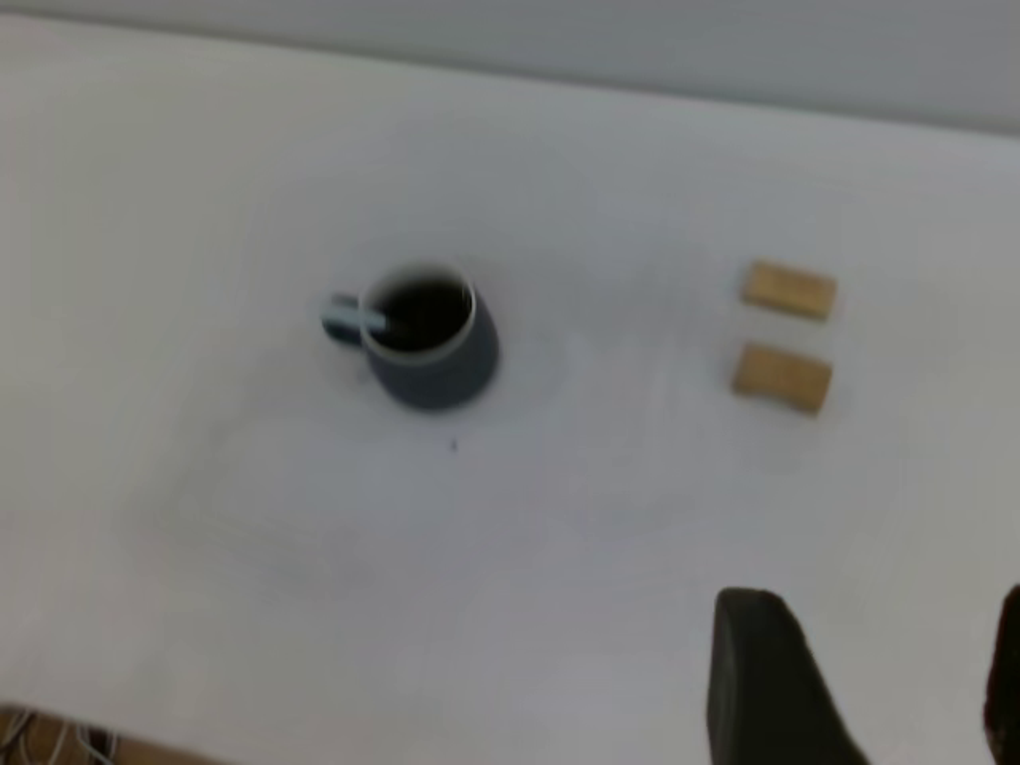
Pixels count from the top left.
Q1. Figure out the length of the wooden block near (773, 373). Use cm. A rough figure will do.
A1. Around 6 centimeters

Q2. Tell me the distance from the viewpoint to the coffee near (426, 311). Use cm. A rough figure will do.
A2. Around 67 centimeters

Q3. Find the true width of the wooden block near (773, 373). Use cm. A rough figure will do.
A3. Around 3 centimeters

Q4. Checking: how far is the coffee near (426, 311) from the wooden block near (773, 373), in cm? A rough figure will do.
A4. Around 24 centimeters

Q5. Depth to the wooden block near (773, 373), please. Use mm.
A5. Around 647 millimeters

